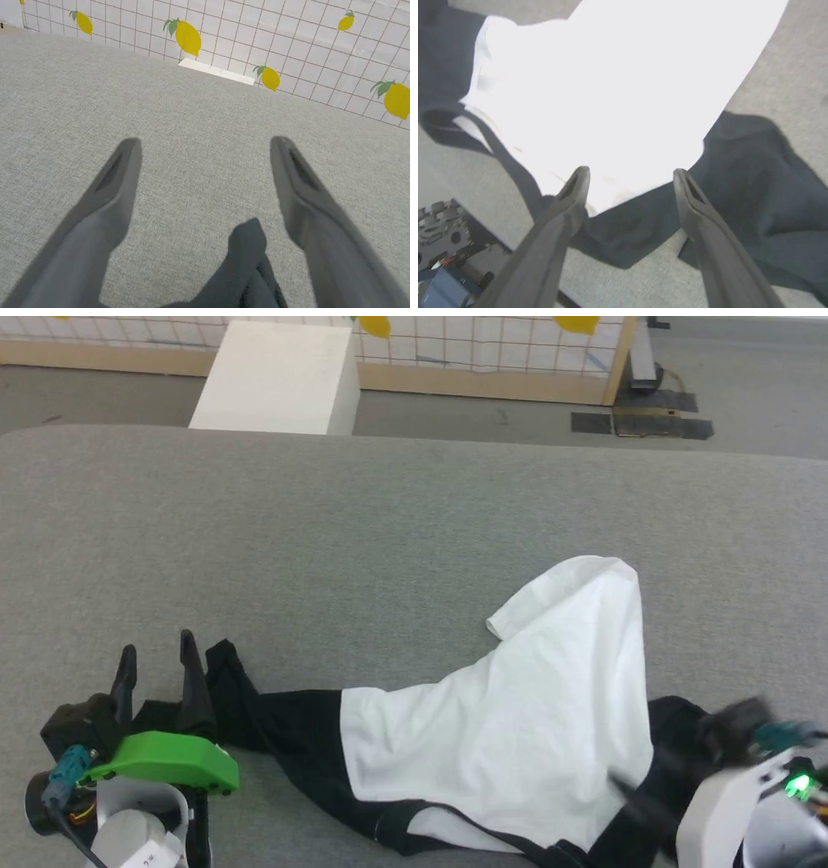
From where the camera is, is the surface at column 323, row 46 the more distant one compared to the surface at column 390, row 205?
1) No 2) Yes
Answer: 2
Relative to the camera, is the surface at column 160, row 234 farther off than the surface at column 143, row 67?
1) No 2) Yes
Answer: 1
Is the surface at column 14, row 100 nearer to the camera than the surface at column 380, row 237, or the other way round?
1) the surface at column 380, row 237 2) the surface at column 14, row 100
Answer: 1
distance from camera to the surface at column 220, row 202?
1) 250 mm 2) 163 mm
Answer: 1
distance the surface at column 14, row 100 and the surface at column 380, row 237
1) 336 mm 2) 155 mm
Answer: 1
